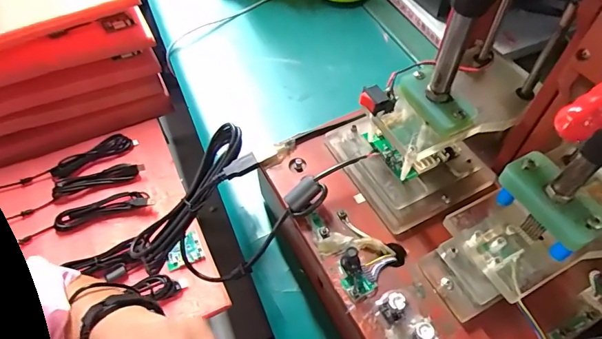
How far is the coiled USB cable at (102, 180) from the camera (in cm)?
73.3
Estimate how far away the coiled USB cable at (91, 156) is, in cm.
76.2
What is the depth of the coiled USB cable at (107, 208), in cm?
69.5
